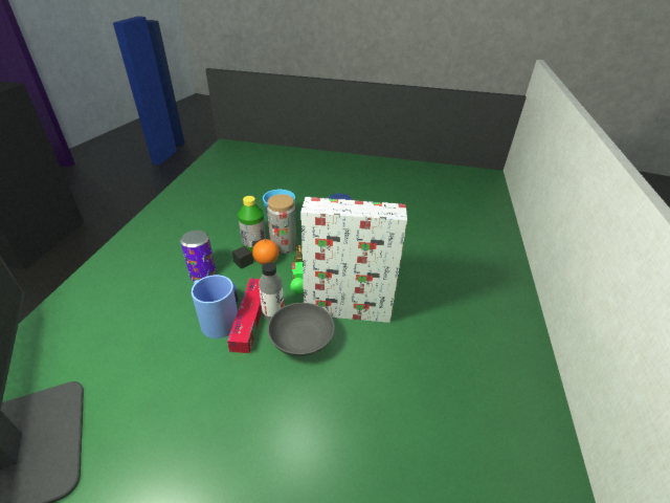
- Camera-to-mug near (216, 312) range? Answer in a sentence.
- Its depth is about 824 millimeters.
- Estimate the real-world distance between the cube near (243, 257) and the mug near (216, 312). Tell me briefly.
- Around 239 millimeters, point to point.
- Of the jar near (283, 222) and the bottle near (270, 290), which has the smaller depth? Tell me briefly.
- Looks like the bottle.
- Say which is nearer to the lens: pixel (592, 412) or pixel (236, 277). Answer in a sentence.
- I'd say pixel (592, 412).
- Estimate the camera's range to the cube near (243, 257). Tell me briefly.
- Roughly 1036 millimeters.
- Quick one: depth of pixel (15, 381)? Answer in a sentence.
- The depth is 777 millimeters.
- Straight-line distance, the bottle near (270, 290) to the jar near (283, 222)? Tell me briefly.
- Approximately 239 millimeters.
